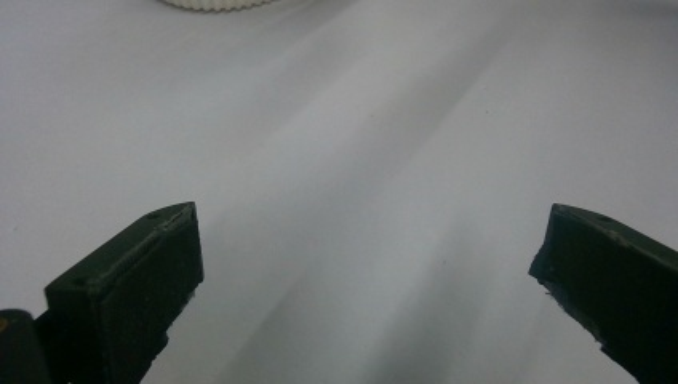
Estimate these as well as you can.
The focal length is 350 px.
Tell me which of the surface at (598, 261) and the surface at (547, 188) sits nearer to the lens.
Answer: That would be the surface at (598, 261).
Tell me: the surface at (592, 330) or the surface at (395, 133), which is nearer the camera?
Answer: Closer: the surface at (592, 330)
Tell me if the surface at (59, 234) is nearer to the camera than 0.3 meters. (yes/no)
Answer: yes
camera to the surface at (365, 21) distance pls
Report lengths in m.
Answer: Looks like 0.241 meters.
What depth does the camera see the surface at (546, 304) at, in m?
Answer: I'd estimate 0.130 meters.
